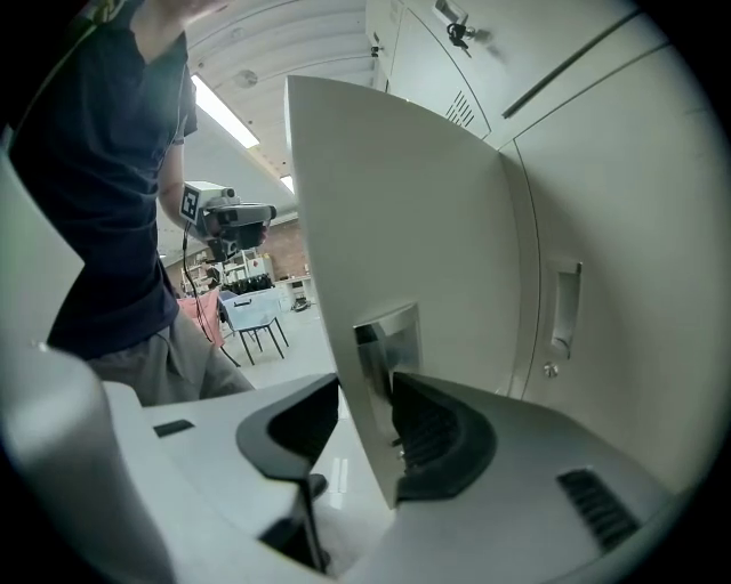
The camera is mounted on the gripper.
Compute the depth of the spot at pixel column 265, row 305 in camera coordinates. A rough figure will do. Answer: 1.5 m
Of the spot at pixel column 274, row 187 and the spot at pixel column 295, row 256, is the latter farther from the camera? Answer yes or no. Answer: yes
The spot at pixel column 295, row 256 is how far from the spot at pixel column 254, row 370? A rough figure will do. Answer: 3.8 m
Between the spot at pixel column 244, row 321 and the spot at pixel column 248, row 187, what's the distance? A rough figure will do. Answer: 2.9 m
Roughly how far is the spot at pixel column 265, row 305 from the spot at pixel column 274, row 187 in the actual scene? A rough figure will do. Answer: 3.0 m
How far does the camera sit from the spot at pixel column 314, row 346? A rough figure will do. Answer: 1.8 m
